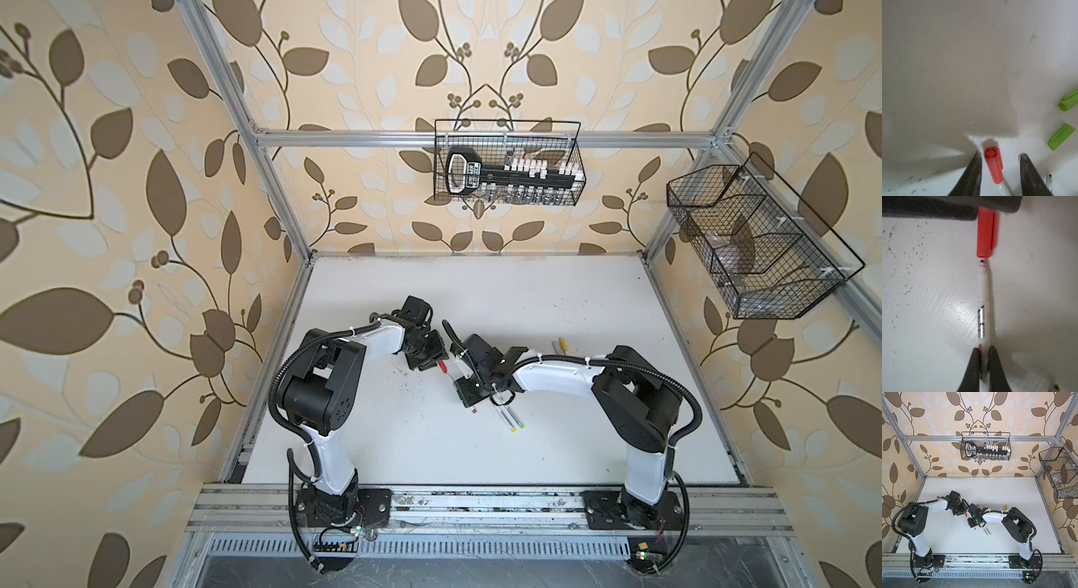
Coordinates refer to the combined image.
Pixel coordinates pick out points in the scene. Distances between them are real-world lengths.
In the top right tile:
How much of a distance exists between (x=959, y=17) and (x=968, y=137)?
0.07 meters

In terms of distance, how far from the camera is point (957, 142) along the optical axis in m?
0.08

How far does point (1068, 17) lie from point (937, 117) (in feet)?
0.38

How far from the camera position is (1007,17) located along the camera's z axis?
0.200 feet

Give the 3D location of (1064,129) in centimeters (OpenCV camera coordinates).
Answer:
(11.1, 3.9, 12.4)

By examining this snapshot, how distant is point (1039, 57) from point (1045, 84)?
25mm

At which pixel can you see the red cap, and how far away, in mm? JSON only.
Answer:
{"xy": [994, 166], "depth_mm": 96}

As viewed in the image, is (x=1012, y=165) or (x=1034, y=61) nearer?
(x=1034, y=61)

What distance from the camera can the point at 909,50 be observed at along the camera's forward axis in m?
0.06

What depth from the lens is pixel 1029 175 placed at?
6.5 cm

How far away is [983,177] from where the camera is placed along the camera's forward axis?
0.11 meters

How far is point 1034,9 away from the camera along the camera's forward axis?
2.48 inches

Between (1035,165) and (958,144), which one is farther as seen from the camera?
(1035,165)

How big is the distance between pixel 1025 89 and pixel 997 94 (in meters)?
0.03

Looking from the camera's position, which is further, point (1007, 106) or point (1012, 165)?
point (1012, 165)

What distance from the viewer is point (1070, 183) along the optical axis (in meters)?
0.25

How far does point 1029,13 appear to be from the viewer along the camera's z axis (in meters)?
0.06

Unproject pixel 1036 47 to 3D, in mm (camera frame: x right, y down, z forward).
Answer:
(41, -35, 73)
